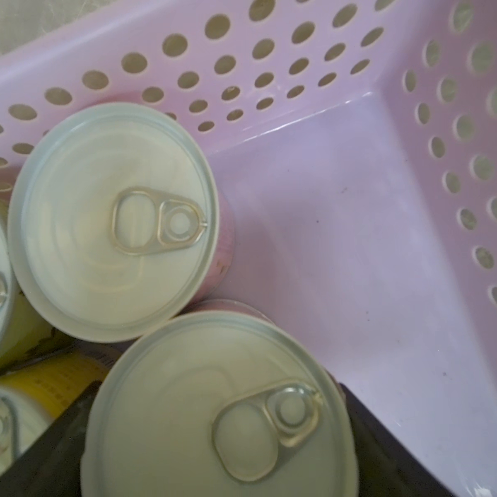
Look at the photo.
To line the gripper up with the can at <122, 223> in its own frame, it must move 5 cm up.
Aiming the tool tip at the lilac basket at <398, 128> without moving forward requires 9 cm right and 7 cm up.
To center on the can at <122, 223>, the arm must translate left.
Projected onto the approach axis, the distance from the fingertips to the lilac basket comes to 8 cm.
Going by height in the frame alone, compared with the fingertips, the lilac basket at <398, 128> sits higher.
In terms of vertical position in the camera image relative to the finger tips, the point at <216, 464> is further down.
